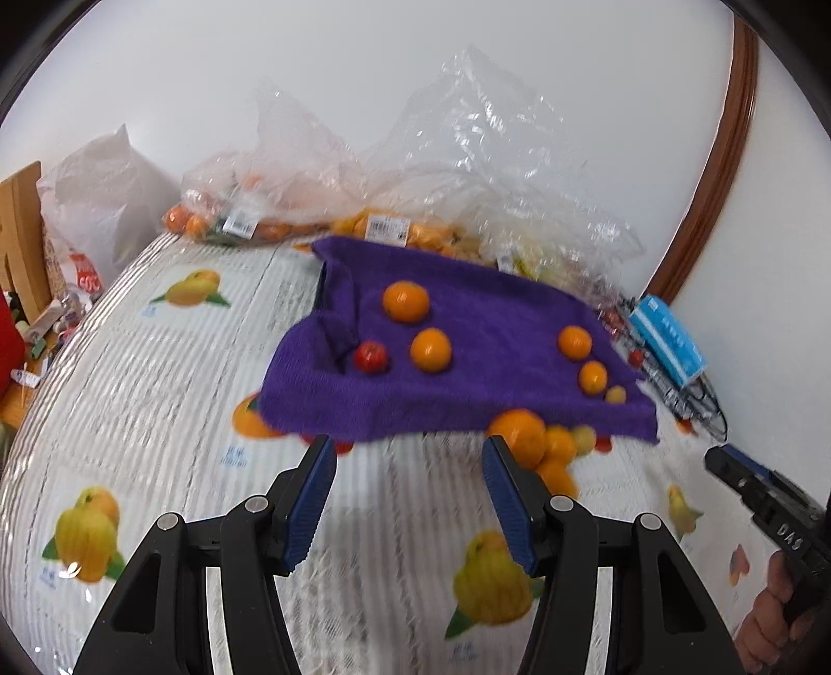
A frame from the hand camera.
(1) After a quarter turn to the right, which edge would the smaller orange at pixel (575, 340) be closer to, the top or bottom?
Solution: bottom
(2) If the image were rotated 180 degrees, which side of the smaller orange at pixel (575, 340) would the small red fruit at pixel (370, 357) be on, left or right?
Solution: right
